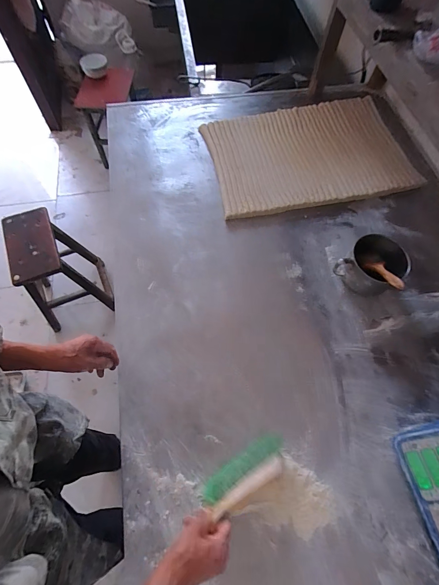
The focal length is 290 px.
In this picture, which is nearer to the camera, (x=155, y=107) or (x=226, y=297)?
(x=226, y=297)

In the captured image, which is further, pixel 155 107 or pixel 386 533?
pixel 155 107

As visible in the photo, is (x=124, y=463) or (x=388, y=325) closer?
(x=124, y=463)

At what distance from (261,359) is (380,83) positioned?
1347 mm

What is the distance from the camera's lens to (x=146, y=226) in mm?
856

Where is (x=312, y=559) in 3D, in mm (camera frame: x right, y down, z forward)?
(170, 490, 534)

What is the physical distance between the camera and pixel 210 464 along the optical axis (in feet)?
1.939

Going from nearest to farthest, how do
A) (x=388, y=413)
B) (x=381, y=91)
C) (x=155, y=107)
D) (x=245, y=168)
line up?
(x=388, y=413), (x=245, y=168), (x=155, y=107), (x=381, y=91)

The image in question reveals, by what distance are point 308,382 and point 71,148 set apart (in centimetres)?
233.8

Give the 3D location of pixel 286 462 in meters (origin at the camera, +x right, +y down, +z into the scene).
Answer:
(0.137, 0.347, 0.593)

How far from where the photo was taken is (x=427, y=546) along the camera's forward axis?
1.807 feet

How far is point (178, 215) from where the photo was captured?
33.62 inches

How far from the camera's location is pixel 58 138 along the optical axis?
2.241 meters

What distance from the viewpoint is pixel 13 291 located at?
5.447 ft

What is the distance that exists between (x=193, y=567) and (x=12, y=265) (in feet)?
3.732

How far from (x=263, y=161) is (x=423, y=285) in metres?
0.615

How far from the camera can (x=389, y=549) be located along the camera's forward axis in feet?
1.793

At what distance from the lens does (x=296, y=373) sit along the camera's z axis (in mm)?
683

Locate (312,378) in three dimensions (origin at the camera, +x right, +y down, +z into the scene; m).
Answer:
(0.216, 0.200, 0.676)

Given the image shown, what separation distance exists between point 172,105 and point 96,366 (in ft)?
3.112

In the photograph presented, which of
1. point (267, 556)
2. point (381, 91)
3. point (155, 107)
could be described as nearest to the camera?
point (267, 556)

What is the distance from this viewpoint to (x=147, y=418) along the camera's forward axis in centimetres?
62.7

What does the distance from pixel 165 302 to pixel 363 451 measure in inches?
21.89
